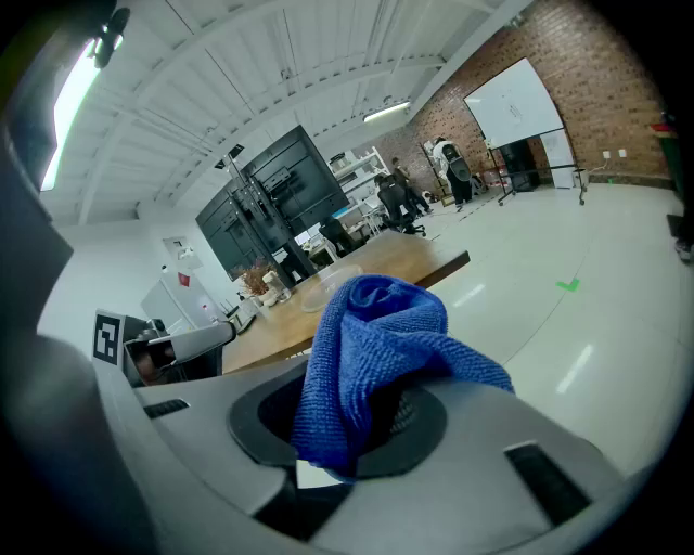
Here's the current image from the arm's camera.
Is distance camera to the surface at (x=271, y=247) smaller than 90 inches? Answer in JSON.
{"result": true}

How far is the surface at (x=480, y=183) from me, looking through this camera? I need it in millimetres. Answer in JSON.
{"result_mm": 2510}

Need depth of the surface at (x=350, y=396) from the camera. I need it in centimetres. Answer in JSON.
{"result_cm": 7.1}

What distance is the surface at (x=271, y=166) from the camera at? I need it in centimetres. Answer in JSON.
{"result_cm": 96.8}

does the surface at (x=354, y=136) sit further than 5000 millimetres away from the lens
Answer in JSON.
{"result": false}

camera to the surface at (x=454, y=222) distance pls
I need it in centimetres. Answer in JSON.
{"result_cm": 227.7}

